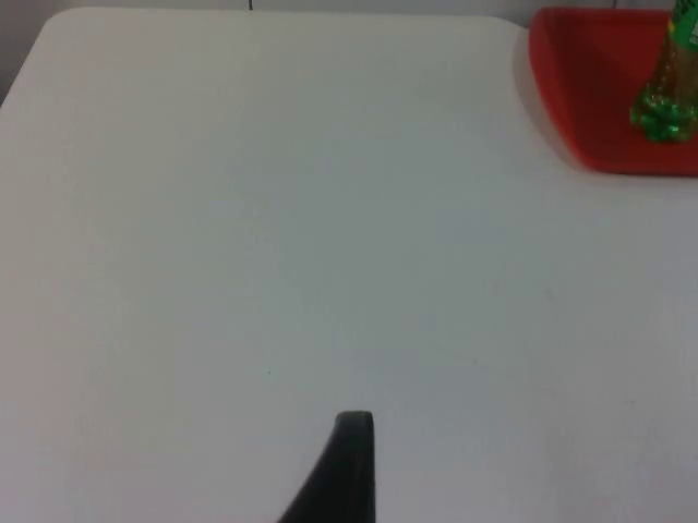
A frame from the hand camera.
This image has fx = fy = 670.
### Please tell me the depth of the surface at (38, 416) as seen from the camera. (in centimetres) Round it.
43 cm

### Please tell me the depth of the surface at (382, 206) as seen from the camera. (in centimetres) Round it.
56 cm

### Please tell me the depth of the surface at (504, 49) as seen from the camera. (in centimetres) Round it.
71 cm

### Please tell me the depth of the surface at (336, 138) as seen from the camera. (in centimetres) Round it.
61 cm

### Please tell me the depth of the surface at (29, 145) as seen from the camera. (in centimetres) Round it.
59 cm

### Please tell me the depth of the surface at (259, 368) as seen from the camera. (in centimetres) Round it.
45 cm

